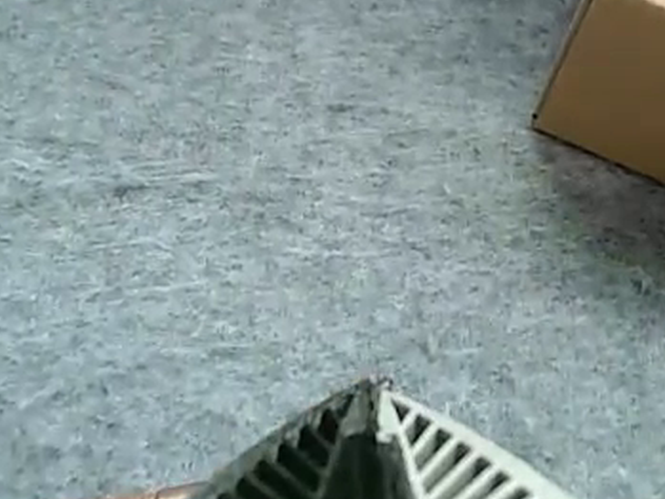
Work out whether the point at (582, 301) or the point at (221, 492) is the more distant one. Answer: the point at (582, 301)
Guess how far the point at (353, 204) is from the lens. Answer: approx. 216 mm
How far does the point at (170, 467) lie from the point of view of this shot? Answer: approx. 180 mm
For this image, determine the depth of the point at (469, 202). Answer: approx. 219 mm
